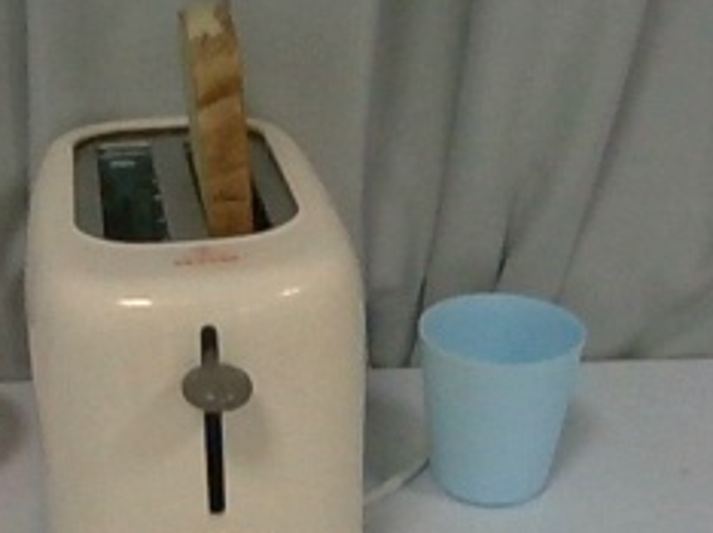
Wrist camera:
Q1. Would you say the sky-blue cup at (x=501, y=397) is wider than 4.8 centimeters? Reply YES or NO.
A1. YES

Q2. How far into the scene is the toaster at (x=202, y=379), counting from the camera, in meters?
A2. about 0.411 meters

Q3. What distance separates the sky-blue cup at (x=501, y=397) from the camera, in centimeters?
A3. about 52.4 centimeters

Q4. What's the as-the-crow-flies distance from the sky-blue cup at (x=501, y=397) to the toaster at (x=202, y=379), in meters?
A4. about 0.171 meters

